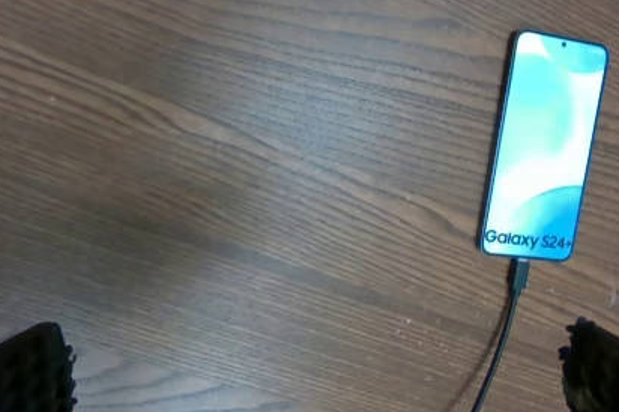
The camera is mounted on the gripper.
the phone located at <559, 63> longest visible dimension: 15.6 cm.
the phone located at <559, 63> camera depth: 33.7 cm.
